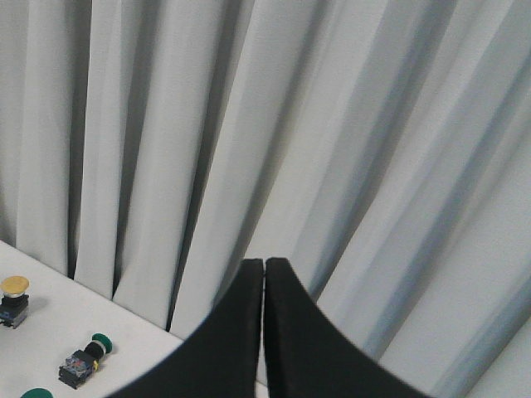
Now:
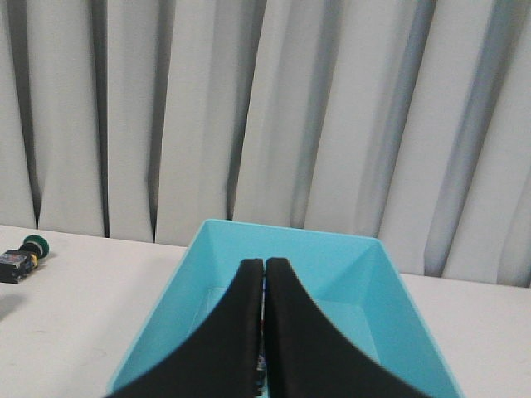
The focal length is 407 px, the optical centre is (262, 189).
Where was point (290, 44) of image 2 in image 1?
[387, 246]
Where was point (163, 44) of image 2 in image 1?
[258, 196]
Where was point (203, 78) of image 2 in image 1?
[287, 247]
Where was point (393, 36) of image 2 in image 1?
[507, 281]
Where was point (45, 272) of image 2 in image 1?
[103, 373]
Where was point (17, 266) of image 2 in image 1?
[79, 375]
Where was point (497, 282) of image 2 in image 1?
out of view
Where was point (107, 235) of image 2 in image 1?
[167, 327]
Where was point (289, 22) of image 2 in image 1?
[392, 229]
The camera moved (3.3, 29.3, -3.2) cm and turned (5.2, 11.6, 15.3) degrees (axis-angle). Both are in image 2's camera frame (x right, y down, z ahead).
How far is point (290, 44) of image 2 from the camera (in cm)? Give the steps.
In image 1: (387, 246)
Lens distortion: small
Without the rotation = (387, 246) rotated by (-5.2, -11.6, -15.3) degrees = (318, 257)
Disparity in y = 257 - 44 = 213 px
Pixels from centre = 257 - 189 = 68 px
Depth = (focal length · move down - pixels from centre · move ahead) / disparity = (407 · 29.3 - 68 · (-3.2)) / 213 = (11925.1 - (-217.6)) / 213 = 12142.7 / 213 = 57.0 cm
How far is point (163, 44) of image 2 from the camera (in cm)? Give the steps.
In image 1: (258, 196)
Lens distortion: small
Without the rotation = (258, 196) rotated by (-5.2, -11.6, -15.3) degrees = (182, 245)
Disparity in y = 245 - 44 = 201 px
Pixels from centre = 245 - 189 = 56 px
Depth = (focal length · move down - pixels from centre · move ahead) / disparity = (407 · 29.3 - 56 · (-3.2)) / 201 = (11925.1 - (-179.2)) / 201 = 12104.3 / 201 = 60.2 cm
